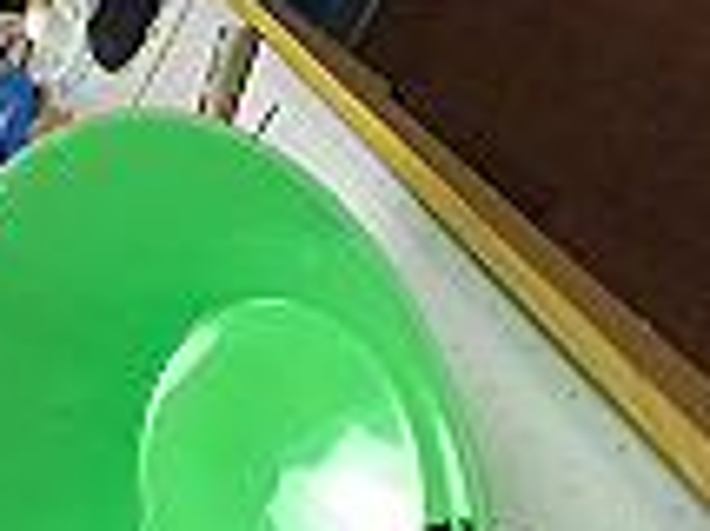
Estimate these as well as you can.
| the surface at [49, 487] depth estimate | 189 mm |
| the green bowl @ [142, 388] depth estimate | 206 mm |
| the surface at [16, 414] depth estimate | 185 mm |
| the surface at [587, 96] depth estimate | 1127 mm |
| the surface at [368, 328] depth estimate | 147 mm |
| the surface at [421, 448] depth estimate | 145 mm |
